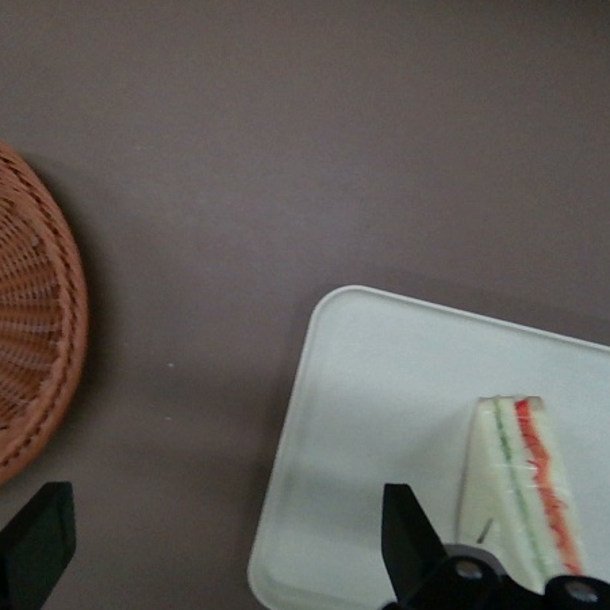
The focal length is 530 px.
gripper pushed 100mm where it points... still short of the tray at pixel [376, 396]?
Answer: yes
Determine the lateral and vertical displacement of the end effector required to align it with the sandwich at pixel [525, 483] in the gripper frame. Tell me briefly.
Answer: Shift 163mm to the right and 66mm down.
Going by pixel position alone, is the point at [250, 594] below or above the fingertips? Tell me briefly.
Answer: In the photo, the point at [250, 594] is below the fingertips.
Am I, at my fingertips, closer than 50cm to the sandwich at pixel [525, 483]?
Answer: yes
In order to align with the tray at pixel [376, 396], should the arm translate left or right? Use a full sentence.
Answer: The tray at pixel [376, 396] is positioned to the gripper's right.
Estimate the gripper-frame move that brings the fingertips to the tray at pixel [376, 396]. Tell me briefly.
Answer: It's 94mm to the right, 45mm down and 236mm forward.
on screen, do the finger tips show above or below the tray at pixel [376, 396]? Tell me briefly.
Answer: In the 2D image, the finger tips are below the tray at pixel [376, 396].
